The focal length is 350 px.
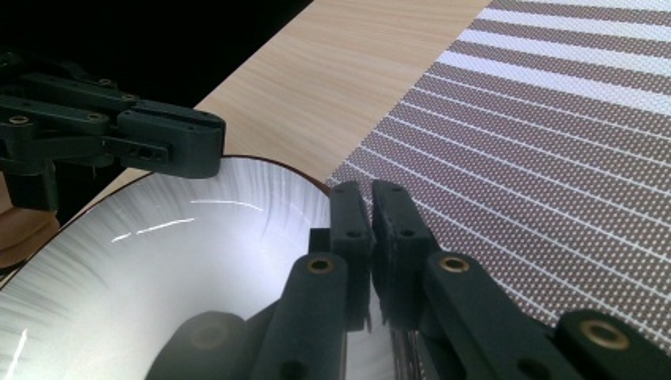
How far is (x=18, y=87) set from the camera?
0.494 feet

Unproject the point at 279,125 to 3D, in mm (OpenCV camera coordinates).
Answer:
(-38, -44, 238)

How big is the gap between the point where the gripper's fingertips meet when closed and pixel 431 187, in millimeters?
67

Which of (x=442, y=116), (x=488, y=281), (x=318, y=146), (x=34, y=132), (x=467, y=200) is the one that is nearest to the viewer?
(x=488, y=281)

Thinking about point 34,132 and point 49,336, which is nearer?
point 34,132

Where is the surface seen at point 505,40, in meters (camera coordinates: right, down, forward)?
(0.102, -0.089, 0.204)

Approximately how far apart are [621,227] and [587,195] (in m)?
0.016

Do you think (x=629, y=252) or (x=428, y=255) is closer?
(x=428, y=255)

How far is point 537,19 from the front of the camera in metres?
0.204

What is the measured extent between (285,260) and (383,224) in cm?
9.2

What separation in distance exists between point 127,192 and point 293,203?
3.43 inches

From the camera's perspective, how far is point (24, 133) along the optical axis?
0.389ft

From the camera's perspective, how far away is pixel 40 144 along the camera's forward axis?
0.123 metres

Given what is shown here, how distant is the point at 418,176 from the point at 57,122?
155 millimetres

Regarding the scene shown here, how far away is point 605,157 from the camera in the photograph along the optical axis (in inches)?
5.67

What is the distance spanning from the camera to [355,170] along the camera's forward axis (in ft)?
0.624

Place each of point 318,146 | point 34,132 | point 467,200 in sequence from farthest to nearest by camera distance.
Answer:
1. point 318,146
2. point 467,200
3. point 34,132

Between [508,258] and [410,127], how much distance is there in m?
0.089

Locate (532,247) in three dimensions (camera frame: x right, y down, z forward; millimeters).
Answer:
(78, 23, 135)

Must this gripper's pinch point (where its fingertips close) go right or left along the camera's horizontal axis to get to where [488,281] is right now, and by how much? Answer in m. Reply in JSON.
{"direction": "right", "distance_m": 0.020}

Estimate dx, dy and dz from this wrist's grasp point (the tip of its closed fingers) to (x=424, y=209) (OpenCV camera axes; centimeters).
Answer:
(3.4, 0.3, 4.9)

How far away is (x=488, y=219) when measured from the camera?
0.484 ft

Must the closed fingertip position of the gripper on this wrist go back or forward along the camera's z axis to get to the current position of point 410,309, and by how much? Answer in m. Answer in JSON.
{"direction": "back", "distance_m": 0.033}

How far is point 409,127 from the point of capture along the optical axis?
19.4 centimetres

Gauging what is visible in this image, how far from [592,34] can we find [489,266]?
0.145m

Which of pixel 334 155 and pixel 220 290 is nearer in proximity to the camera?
pixel 220 290

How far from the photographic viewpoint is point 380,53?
0.243m
